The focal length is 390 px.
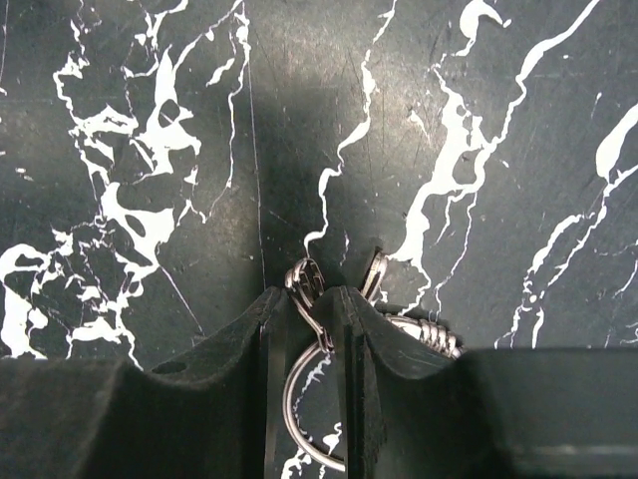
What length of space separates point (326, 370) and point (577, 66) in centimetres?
14.7

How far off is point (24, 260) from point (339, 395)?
133 mm

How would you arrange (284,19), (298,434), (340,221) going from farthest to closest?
(298,434)
(340,221)
(284,19)

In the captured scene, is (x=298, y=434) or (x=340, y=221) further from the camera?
(x=298, y=434)

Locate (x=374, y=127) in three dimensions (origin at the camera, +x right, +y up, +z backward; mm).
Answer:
(19, 40, -136)

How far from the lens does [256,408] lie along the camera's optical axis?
85 millimetres

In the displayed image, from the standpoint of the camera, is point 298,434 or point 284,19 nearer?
point 284,19

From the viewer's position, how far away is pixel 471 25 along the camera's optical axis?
127 millimetres

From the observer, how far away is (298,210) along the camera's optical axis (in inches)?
5.71

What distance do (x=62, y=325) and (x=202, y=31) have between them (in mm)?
126

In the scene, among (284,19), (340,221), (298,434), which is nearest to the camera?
(284,19)

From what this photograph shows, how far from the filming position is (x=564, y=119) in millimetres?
137

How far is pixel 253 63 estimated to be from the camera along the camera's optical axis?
12.9cm

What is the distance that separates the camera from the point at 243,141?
5.39 inches

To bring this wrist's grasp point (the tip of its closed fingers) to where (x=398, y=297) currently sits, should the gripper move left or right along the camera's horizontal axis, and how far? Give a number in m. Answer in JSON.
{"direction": "right", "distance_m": 0.040}

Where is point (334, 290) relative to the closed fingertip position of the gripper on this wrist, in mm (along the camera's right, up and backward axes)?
(14, -1, 0)

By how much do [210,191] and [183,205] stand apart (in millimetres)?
11

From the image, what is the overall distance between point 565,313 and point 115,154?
0.186 m

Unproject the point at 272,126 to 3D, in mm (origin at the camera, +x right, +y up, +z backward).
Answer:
(-16, 40, -136)

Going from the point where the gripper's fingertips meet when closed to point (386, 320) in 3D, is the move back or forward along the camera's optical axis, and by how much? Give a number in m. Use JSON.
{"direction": "back", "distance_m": 0.045}

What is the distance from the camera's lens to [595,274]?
0.156m

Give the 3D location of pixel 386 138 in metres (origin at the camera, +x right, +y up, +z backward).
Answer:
(0.023, 0.037, -0.138)

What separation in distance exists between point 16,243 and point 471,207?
17.2 centimetres

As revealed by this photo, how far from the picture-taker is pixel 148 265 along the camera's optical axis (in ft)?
0.494

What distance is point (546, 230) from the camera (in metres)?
0.150

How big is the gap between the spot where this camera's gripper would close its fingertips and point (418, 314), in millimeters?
51

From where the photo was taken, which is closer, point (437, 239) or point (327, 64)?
point (327, 64)
